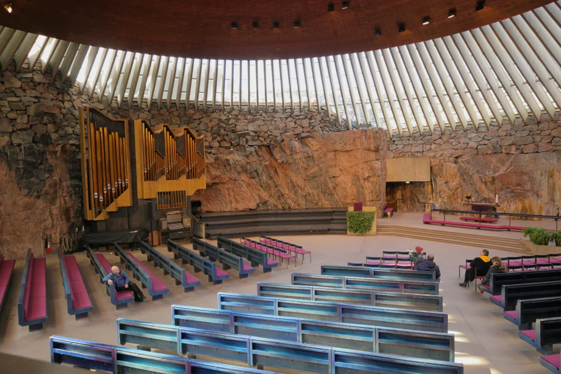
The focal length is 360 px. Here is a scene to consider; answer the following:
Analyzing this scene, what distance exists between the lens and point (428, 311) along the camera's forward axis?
14.2 ft

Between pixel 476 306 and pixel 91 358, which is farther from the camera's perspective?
pixel 476 306

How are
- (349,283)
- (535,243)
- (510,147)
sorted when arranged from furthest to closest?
1. (510,147)
2. (535,243)
3. (349,283)

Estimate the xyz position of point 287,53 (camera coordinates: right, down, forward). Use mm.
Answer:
(203, -3971, 10789)

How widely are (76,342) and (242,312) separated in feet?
5.46

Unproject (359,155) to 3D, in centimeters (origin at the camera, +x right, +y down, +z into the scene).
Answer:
(329, -133, 1519)

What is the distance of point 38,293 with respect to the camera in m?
6.12

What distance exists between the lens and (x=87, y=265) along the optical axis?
898 cm

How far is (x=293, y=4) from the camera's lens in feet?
24.6

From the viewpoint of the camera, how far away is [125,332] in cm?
406

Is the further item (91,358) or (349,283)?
(349,283)

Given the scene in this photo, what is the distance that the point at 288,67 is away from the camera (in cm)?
1398

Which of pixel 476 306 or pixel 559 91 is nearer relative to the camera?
pixel 476 306

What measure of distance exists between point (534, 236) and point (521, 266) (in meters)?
3.33

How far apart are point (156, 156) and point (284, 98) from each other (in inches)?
273

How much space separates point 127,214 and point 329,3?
321 inches

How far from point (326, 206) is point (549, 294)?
1106 centimetres

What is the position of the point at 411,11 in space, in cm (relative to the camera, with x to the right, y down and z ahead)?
(292, -391, 807)

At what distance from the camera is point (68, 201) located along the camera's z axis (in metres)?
10.8

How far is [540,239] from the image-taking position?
9.28m

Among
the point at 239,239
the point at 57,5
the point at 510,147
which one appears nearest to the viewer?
the point at 57,5

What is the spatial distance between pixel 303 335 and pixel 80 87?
11.8m

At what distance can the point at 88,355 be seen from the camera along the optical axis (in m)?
3.42
